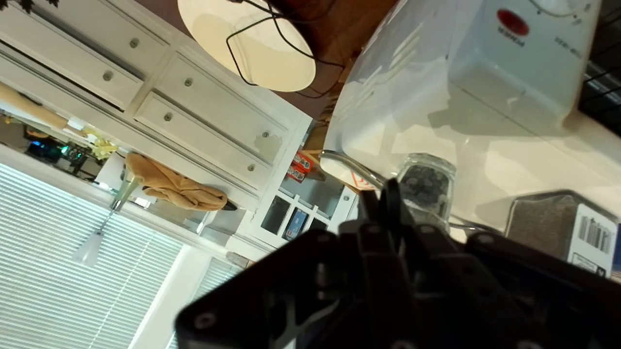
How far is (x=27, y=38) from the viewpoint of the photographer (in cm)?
118.7

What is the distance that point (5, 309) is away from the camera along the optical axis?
1407mm

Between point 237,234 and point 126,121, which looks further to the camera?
point 237,234

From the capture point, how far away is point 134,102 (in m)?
1.394

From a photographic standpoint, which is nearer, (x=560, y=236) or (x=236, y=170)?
(x=560, y=236)

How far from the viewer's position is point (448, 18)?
0.176 metres

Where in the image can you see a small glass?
[427, 186]

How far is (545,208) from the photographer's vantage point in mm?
209

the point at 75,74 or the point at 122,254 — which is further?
the point at 122,254

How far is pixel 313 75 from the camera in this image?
529 mm

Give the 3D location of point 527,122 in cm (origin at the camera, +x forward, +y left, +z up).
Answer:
(16.6, -9.9, 2.5)

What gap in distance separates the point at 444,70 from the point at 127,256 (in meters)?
1.819

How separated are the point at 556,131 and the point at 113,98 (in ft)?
4.888

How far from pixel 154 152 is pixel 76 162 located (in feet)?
7.199

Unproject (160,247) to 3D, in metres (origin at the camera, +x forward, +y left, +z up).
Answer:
(1.761, 0.757, -0.358)

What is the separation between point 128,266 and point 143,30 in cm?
105.5

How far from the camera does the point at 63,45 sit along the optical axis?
124.8 cm

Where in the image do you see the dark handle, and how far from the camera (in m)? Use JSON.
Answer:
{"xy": [390, 197], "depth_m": 0.157}

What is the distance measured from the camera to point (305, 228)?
6.305 ft
